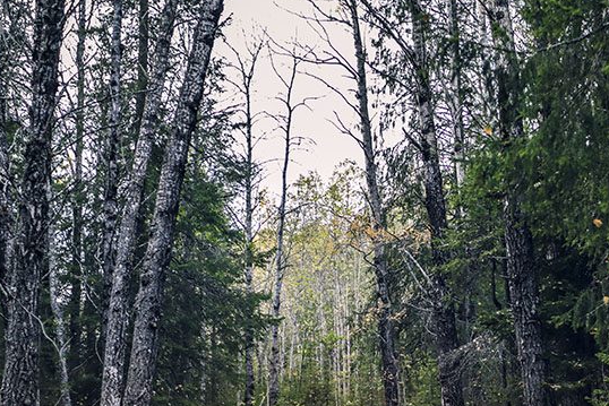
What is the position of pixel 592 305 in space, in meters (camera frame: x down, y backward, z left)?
(1.76, -9.76, -4.93)

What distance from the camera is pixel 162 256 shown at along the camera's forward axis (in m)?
10.5

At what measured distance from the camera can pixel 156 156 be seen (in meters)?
17.1

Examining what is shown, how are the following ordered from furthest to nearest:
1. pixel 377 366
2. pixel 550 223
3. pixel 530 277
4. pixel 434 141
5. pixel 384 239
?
1. pixel 377 366
2. pixel 384 239
3. pixel 434 141
4. pixel 530 277
5. pixel 550 223

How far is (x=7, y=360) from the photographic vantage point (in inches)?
301

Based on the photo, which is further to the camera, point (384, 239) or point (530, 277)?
point (384, 239)

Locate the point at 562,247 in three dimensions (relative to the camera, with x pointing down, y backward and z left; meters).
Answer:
(0.87, -11.45, -5.10)

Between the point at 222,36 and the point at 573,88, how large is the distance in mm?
9283

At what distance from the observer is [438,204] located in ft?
45.5

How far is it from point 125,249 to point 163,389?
25.7 ft

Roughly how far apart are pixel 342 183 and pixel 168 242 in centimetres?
2578

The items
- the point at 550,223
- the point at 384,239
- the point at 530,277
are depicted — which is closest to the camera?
the point at 550,223

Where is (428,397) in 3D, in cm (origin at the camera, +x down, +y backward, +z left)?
(650, -1948, -413)

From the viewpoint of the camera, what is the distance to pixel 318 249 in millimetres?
45585

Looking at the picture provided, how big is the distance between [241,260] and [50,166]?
54.4 feet

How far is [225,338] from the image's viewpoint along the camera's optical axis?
20361 millimetres

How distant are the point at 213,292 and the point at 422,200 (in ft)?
23.9

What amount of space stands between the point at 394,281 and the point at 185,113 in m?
9.89

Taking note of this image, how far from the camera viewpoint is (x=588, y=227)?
5.67m

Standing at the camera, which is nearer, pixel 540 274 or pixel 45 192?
pixel 45 192

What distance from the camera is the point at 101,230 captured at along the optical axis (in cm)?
1630

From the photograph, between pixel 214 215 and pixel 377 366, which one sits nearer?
pixel 214 215

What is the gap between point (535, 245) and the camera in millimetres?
11708
